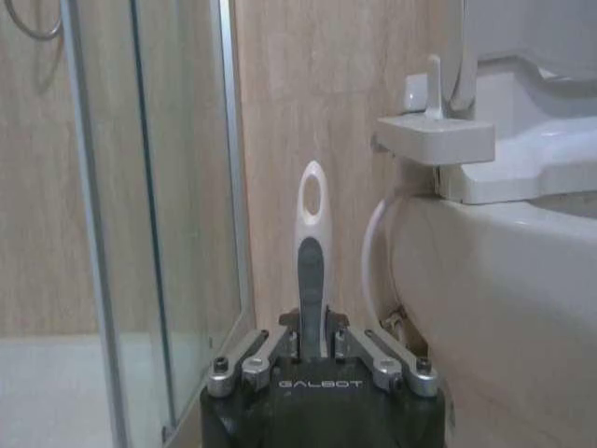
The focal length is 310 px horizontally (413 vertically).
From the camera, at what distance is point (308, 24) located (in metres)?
0.754

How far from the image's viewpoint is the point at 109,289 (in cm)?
34.9

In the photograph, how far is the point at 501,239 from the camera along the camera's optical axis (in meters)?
0.321

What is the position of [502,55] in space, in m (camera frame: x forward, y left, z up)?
(0.409, -0.276, 0.177)

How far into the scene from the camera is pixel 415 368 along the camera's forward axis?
0.126m

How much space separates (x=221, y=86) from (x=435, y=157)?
0.601 m

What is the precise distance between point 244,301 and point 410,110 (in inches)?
21.51

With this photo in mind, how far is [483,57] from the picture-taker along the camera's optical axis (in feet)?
1.352

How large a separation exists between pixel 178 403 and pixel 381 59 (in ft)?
2.289

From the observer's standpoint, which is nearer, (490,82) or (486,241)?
(486,241)

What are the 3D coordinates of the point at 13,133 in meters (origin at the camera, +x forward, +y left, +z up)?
(0.815, 0.783, 0.191)

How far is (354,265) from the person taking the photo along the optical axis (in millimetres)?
800

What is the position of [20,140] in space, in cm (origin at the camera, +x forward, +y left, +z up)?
(81.4, 76.2, 17.8)

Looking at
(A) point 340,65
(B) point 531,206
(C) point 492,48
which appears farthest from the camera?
(A) point 340,65

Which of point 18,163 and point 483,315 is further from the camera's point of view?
point 18,163

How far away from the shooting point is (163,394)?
449 mm

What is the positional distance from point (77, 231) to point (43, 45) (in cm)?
37.7

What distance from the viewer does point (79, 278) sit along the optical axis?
0.832 m

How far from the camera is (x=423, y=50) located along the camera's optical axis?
72.1 cm

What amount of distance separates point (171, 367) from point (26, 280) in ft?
2.244

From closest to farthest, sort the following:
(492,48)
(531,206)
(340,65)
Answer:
(531,206) → (492,48) → (340,65)

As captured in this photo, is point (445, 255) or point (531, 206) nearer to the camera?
point (531, 206)

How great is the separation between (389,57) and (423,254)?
1.398ft
